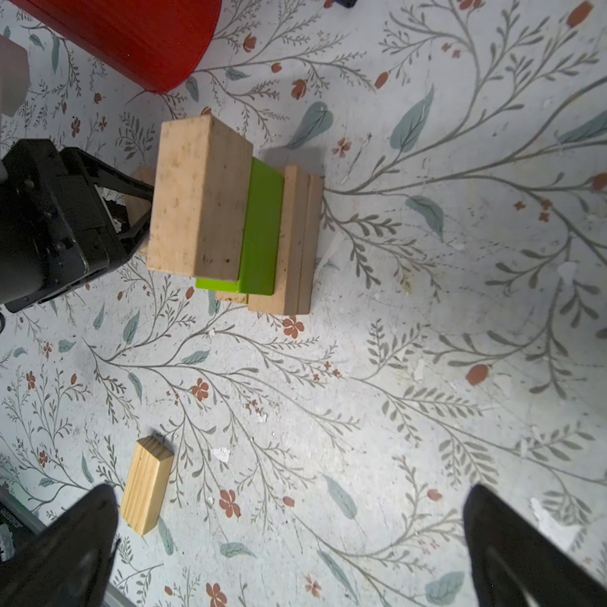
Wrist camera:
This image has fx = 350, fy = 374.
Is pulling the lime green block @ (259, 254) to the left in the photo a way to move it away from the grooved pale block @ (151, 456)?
no
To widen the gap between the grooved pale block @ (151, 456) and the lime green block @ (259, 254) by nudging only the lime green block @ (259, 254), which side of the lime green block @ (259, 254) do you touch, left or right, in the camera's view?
left
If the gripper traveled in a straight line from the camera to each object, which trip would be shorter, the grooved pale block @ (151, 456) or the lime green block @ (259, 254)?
the lime green block
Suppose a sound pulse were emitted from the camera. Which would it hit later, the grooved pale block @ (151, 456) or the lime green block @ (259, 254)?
the grooved pale block
